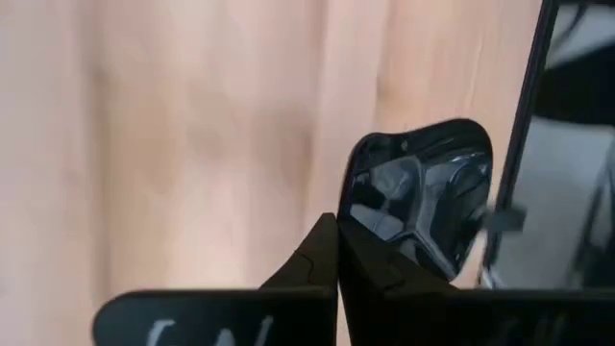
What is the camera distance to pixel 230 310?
0.110 ft

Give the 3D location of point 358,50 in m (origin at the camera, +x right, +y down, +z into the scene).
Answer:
(0.034, -0.088, 0.218)

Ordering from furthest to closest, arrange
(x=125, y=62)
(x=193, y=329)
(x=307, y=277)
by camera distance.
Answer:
(x=125, y=62) → (x=307, y=277) → (x=193, y=329)

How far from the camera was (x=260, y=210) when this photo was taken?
0.726 ft

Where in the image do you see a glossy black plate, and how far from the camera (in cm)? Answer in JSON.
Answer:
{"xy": [423, 193], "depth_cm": 11.3}

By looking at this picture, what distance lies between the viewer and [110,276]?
0.20 m

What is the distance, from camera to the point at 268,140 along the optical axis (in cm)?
21.1

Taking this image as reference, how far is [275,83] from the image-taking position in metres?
0.20

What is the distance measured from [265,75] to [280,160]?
57 mm

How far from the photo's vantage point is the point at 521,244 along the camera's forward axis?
0.33 metres

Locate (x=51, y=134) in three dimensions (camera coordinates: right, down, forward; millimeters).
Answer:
(-143, -23, 170)

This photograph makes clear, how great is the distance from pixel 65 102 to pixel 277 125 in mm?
119

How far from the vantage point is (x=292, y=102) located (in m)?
0.21

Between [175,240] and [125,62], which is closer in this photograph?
[125,62]

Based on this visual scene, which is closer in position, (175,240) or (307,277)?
(307,277)

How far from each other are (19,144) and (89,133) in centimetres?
3.3

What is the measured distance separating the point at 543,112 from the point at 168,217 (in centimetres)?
33.8

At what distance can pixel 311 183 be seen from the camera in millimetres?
229
